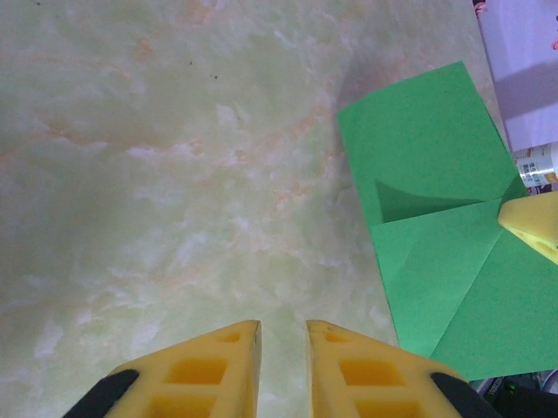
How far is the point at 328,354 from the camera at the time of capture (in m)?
0.070

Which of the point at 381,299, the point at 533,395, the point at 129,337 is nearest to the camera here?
the point at 129,337

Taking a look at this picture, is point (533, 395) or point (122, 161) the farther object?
point (533, 395)

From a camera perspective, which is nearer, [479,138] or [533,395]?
[479,138]

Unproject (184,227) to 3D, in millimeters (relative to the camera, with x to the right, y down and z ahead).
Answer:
(-50, 10, 182)

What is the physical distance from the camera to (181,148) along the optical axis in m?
0.189

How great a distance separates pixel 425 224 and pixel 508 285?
0.056 m

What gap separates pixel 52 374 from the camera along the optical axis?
5.41 inches

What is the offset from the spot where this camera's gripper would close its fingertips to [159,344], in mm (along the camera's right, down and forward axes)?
(-59, 36, 70)

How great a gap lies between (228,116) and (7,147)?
0.113 m

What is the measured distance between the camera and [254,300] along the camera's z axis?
0.664ft

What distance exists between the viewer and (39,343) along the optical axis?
136 millimetres

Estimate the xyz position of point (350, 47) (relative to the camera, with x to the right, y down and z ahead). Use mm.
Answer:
(65, -146, 308)

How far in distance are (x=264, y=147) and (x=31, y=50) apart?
129 mm

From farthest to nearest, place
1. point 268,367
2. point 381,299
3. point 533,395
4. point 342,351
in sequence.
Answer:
point 533,395, point 381,299, point 268,367, point 342,351

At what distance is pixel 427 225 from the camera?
208 millimetres

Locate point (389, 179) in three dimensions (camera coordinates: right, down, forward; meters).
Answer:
(0.074, -0.019, 0.230)

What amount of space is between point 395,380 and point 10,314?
0.143 m

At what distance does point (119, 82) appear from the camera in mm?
173

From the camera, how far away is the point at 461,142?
0.220 meters

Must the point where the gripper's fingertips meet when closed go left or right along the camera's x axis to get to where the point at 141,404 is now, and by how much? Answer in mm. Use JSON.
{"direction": "left", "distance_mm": 24}

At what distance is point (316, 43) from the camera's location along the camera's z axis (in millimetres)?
278

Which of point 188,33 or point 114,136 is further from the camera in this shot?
point 188,33

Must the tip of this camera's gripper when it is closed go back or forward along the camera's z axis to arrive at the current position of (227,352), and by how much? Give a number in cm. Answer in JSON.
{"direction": "back", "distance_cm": 2.3}

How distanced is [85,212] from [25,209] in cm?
2.2

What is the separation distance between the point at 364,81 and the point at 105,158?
9.36 inches

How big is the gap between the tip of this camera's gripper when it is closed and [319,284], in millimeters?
146
